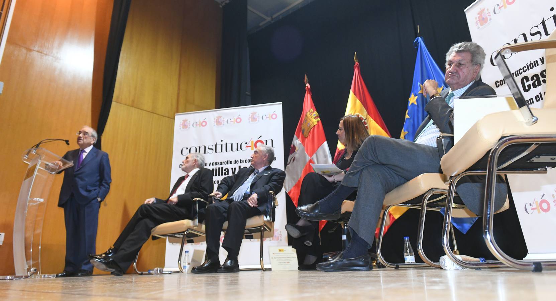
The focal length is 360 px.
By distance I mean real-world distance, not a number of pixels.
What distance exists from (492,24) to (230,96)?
3.66 metres

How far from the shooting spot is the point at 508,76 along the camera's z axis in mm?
1094

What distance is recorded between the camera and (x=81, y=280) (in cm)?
161

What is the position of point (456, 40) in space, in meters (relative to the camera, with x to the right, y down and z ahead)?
(1.78, -1.09, 3.60)

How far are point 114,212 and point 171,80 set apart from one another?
2056 millimetres

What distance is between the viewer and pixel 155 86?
5.07m

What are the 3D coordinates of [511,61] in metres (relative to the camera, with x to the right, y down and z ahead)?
(1.57, -0.60, 2.43)

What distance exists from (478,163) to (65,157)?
12.3 feet

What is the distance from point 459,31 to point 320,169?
2442 millimetres

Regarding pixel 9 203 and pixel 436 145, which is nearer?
pixel 436 145

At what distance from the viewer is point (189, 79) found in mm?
5527

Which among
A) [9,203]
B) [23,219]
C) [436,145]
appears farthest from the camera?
[9,203]

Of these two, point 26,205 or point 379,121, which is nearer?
point 26,205

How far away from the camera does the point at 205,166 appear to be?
4.22m

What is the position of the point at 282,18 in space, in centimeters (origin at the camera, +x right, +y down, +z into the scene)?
(7, -213, 581)

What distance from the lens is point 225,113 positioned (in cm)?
441

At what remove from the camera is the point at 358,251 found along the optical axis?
1.60 metres

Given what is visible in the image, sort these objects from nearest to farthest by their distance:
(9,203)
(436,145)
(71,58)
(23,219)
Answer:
(436,145), (23,219), (9,203), (71,58)

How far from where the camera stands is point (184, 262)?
12.5 ft

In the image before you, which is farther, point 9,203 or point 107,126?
point 107,126

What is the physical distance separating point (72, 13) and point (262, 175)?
3.22 metres

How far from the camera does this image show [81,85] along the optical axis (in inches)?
171

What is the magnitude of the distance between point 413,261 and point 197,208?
186 cm
